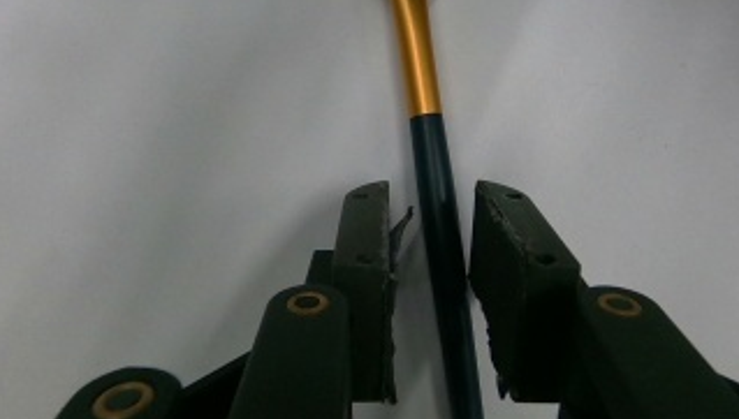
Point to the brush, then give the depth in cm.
[443, 218], 10.0 centimetres
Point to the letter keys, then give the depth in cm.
I'd need a view that shows the letter keys, and this one doesn't.
